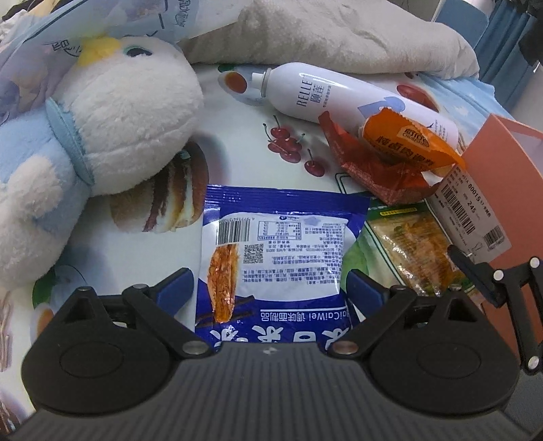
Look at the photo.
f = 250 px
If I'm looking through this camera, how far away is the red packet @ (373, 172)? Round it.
~0.20 m
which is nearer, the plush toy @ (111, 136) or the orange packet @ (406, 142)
the plush toy
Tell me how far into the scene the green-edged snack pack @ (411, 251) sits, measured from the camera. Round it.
~0.18 m
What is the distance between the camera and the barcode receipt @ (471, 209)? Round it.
~0.18 m
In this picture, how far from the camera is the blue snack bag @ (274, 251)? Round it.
~0.16 m
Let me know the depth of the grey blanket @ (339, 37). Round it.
~0.29 m
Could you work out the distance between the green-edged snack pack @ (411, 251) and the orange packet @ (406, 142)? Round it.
~0.09 m
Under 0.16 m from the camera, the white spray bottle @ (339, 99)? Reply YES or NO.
NO
